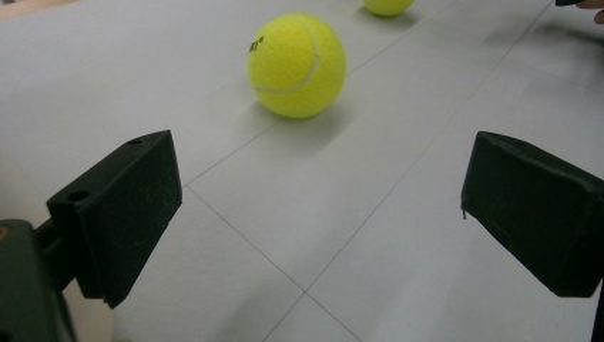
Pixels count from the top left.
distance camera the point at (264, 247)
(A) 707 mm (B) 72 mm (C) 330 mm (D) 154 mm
(D)
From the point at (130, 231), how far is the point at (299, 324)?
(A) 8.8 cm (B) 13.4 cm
(A)
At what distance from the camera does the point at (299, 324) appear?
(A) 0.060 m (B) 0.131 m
(B)
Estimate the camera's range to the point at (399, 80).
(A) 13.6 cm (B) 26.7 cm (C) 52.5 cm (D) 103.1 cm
(B)
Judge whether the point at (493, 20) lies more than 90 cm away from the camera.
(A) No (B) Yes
(A)
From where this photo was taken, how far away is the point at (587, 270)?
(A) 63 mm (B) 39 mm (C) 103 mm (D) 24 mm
(A)
